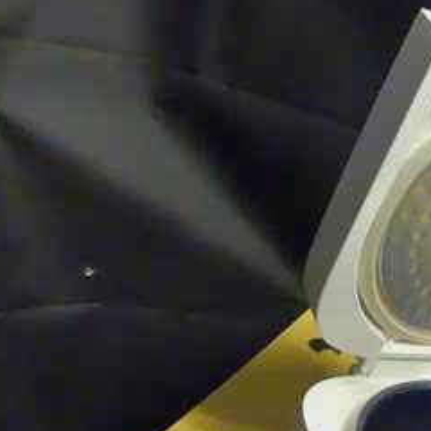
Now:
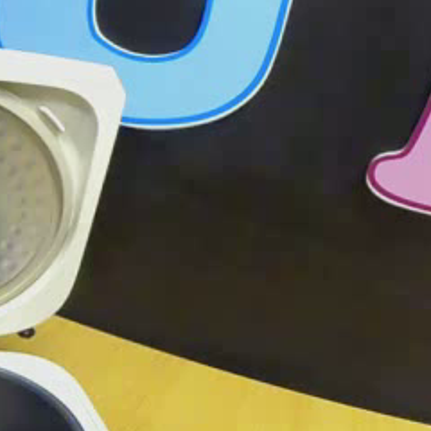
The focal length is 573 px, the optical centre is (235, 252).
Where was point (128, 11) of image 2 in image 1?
out of view
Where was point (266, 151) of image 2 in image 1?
out of view
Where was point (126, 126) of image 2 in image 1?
out of view
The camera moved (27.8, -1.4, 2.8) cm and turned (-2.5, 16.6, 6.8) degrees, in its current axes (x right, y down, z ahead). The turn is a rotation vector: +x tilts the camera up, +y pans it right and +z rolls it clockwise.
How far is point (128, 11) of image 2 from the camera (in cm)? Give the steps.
Match in image 1: out of view, so can't triangulate
Depth ≈ 47.0 cm
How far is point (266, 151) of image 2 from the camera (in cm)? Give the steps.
Match in image 1: out of view, so can't triangulate
Depth ≈ 52.5 cm
